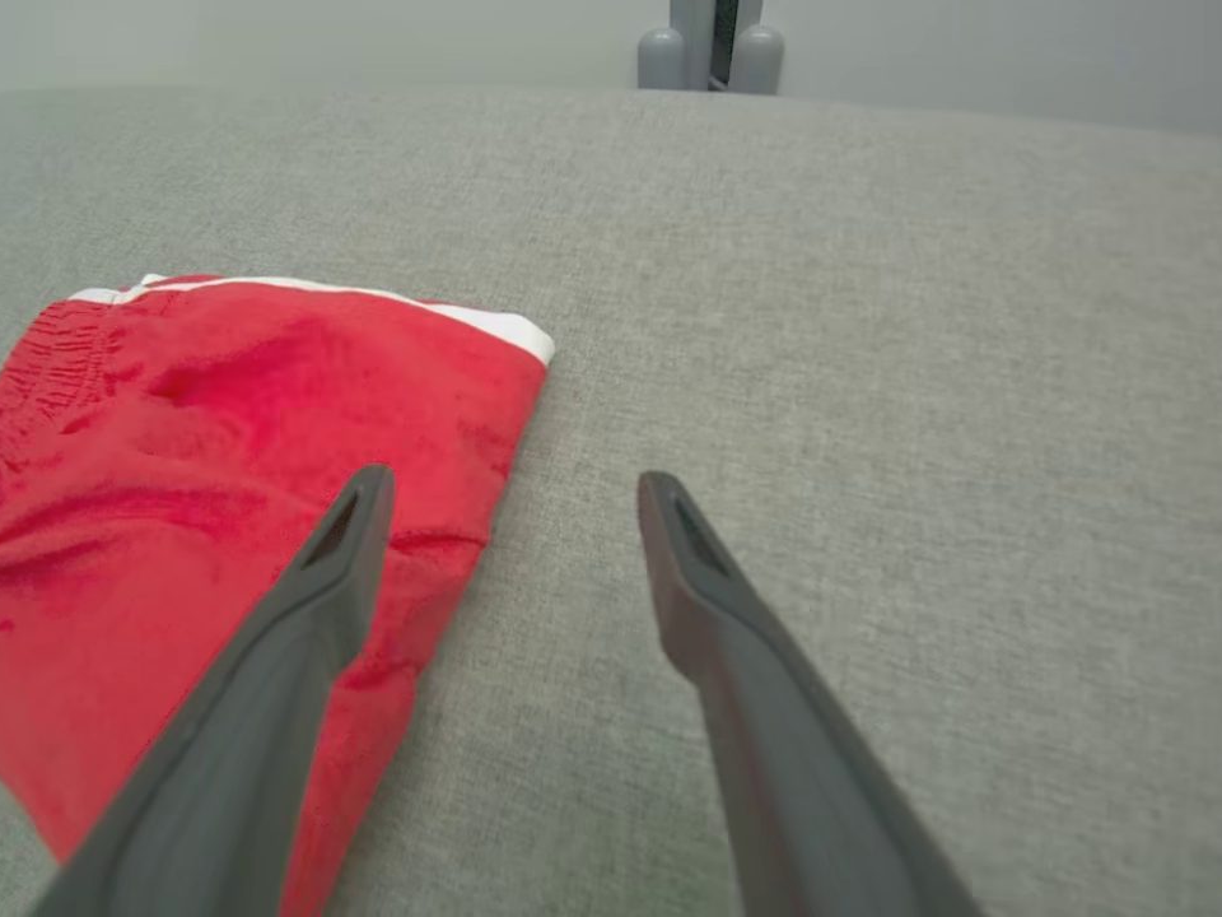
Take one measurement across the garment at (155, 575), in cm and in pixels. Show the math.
Real size ≈ 14.1 cm
Opposite edges: (42, 837), (283, 280)
Size in the image = √((283 − 42)² + (837 − 280)²) = 607 px
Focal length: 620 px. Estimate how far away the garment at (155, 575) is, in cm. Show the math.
Distance = focal length × real size / size in the image = 620 × 14.1 / 607 = 14.4 cm
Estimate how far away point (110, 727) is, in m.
0.12
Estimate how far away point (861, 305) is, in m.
0.19
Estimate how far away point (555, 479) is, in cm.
17.5
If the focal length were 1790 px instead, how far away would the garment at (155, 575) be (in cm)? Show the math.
Distance = focal length × real size / size in the image = 1790 × 14.1 / 607 = 41.6 cm
